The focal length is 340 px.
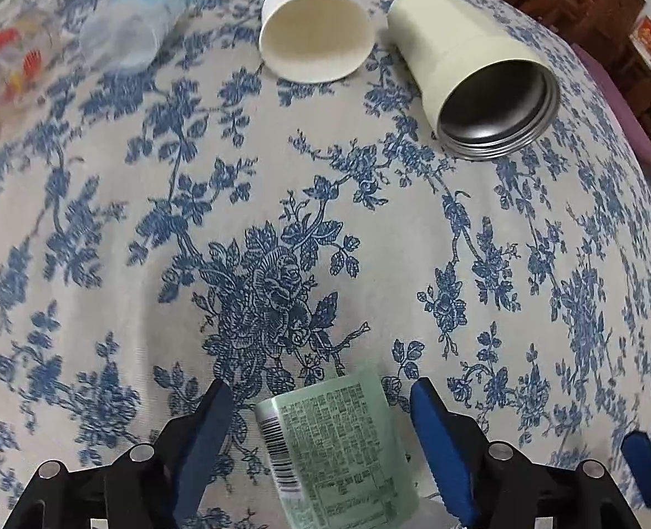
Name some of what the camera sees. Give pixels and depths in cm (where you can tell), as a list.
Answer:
- green printed label (339, 471): 8.8 cm
- cream steel tumbler (478, 77)
- clear blue-tinted cup (129, 26)
- white paper cup (315, 35): 17.9 cm

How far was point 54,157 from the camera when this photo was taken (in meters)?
0.147

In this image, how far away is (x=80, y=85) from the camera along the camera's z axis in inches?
6.57

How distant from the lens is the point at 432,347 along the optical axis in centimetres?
16.2

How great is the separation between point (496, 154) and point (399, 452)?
0.210m

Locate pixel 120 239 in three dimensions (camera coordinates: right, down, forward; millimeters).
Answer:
(-98, -14, 143)

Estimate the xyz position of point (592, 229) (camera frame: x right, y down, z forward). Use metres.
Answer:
(0.244, -0.039, 0.242)

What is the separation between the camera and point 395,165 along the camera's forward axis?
196 mm

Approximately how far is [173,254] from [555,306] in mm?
236

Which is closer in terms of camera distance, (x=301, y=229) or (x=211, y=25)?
(x=301, y=229)

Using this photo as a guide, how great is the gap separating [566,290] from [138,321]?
0.268 metres

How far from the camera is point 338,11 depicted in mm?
163

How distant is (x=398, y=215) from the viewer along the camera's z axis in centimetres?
18.4

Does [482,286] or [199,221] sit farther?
[482,286]

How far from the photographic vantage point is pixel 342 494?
3.32 inches

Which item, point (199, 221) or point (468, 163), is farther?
point (468, 163)

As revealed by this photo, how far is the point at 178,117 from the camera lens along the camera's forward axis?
0.173 meters

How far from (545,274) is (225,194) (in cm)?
21.0
